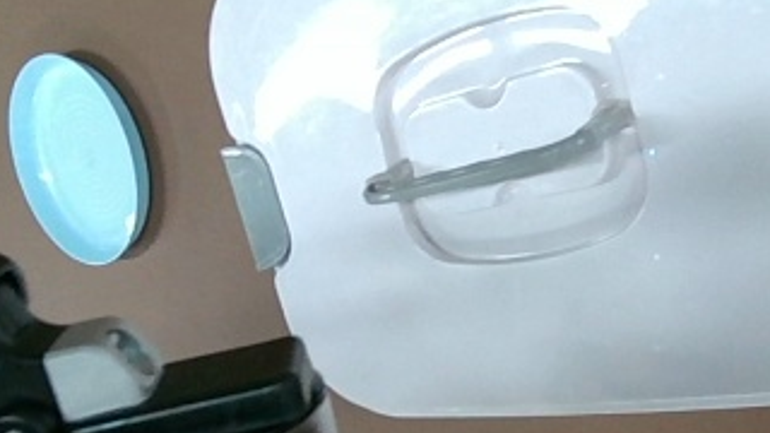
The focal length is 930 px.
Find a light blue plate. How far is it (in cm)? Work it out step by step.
Location: (80, 155)
Edges: (46, 56), (113, 259)
Span in the image = sqrt((113 - 46)**2 + (259 - 56)**2) = 214 px
Real span ~ 18.2 cm
Depth = focal length * real span / span in the image = 930 * 18.2 / 214 = 79.1 cm
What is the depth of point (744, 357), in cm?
34.5
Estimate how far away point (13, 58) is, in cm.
84.6
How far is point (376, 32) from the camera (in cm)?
40.1
